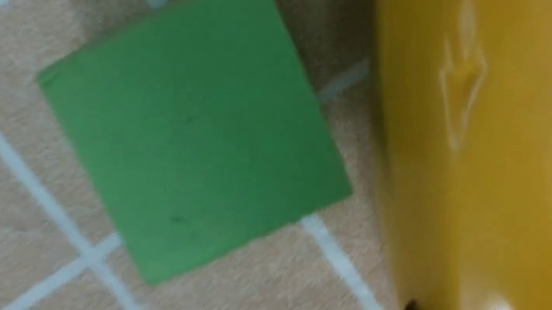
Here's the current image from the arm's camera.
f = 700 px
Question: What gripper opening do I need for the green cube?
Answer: My estimate is 36 mm.

